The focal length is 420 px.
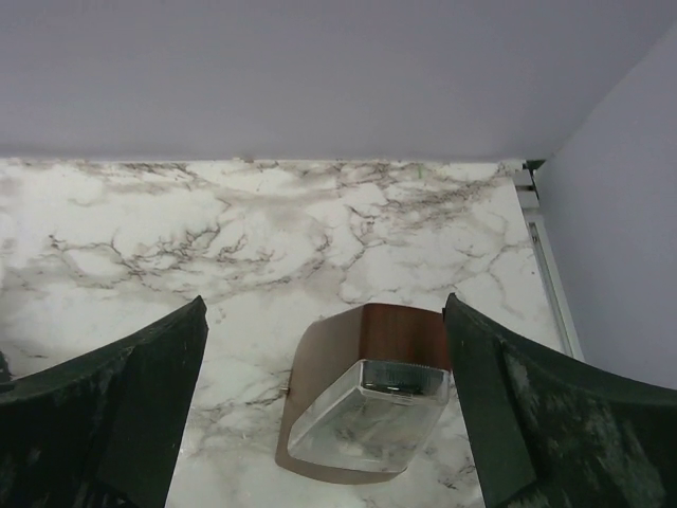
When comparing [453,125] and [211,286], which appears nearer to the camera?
[211,286]

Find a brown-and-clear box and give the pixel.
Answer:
(371,407)

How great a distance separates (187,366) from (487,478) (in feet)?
0.303

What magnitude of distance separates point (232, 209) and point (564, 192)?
1.175ft

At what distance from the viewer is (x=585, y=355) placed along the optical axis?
421 millimetres

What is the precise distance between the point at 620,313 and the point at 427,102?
0.876ft

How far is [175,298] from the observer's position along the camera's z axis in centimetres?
36.2

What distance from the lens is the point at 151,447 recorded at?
0.347 feet

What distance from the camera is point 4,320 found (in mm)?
337

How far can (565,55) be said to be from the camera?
0.347 meters

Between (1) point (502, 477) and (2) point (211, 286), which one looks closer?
(1) point (502, 477)

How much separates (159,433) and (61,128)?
0.373 metres

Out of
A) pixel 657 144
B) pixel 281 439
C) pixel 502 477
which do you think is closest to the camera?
pixel 502 477

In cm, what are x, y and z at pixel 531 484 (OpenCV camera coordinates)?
(3.8, 4.6, 8.3)

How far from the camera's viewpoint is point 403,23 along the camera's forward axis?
1.010 feet

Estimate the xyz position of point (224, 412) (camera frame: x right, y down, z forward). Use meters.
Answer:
(-0.093, 0.125, 0.331)

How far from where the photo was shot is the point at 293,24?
30.0 cm

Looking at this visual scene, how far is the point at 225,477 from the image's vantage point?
1.025 ft
